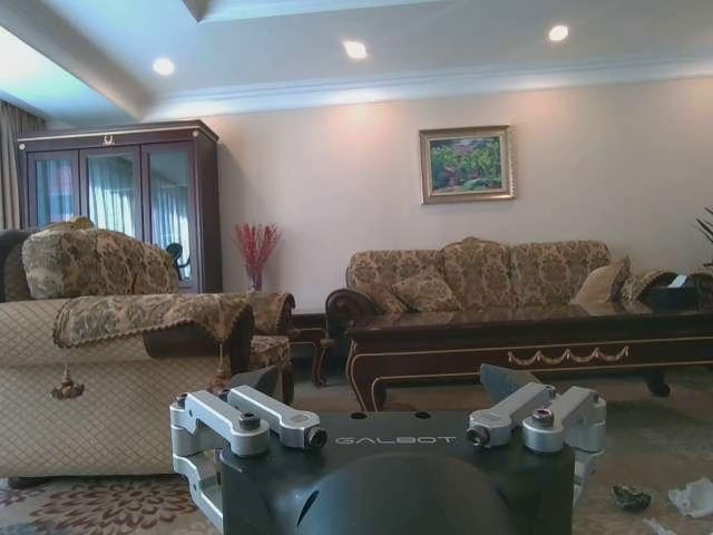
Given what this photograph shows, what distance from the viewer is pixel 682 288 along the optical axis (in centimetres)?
184.4

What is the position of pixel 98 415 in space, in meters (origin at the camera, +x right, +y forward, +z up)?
(-0.929, 1.549, -0.498)

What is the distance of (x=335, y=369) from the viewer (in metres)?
3.411

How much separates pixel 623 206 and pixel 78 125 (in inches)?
194.41

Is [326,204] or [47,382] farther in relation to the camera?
[326,204]

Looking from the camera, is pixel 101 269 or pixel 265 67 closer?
pixel 101 269

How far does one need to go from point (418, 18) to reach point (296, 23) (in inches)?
33.37

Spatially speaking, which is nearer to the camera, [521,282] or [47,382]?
[47,382]

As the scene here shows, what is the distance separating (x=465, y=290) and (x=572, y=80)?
2.098 meters

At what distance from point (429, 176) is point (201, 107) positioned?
2.154m

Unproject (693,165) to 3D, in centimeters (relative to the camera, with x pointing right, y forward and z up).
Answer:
(282.3, 370.0, 92.8)

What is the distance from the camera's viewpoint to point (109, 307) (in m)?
1.448

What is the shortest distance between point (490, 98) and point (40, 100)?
147.53 inches

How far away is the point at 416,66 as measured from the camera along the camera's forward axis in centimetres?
372.7

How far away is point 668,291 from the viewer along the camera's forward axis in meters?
1.859

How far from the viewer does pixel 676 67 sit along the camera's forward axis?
3738 mm

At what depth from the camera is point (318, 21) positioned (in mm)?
3027

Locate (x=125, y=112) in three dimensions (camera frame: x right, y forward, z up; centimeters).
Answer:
(-204.6, 379.8, 142.1)

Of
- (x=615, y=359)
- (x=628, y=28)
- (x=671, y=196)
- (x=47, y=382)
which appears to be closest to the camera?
(x=47, y=382)

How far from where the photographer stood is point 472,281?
345.1 cm

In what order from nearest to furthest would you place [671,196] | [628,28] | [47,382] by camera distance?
1. [47,382]
2. [628,28]
3. [671,196]

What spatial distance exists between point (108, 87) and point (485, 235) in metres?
3.337

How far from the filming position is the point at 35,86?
3.288 meters
